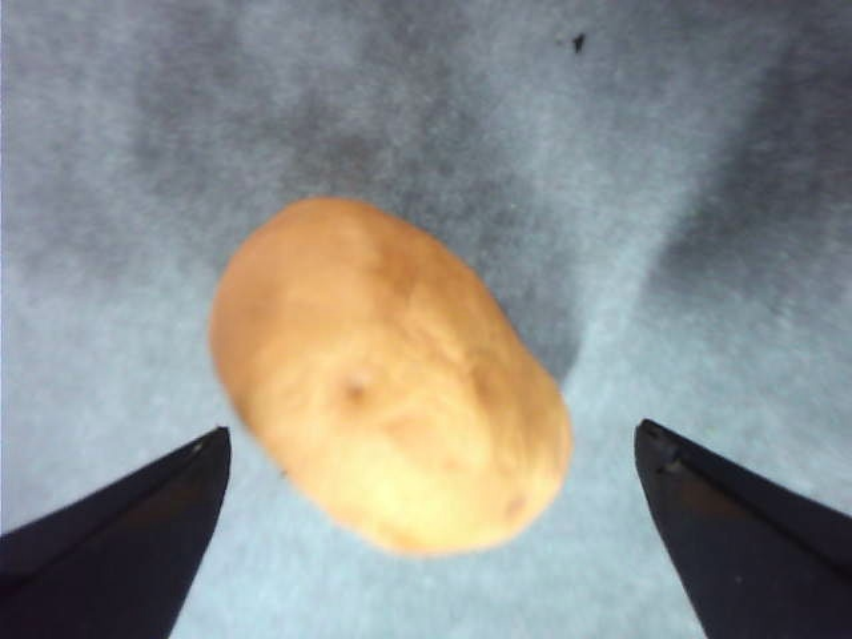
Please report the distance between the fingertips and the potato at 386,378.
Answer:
27 millimeters.
